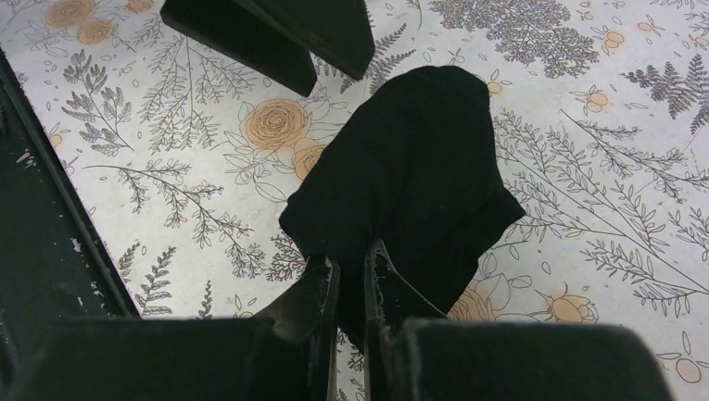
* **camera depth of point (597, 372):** 3.1 cm.
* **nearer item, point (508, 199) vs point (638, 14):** Point (508, 199).
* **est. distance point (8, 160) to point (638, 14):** 41.7 cm.
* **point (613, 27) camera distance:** 26.6 cm.
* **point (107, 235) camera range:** 20.9 cm.
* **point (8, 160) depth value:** 23.8 cm.
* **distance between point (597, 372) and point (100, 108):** 29.8 cm.
